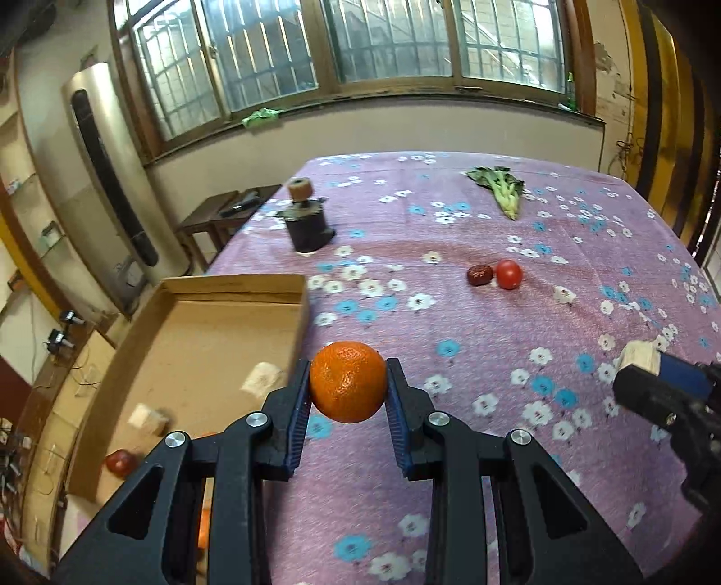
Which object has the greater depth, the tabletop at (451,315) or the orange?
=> The tabletop
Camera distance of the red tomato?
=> ~0.248 metres
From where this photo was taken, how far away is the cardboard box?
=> ~0.286 metres
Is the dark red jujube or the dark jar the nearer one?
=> The dark red jujube
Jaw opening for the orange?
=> ~0.030 metres
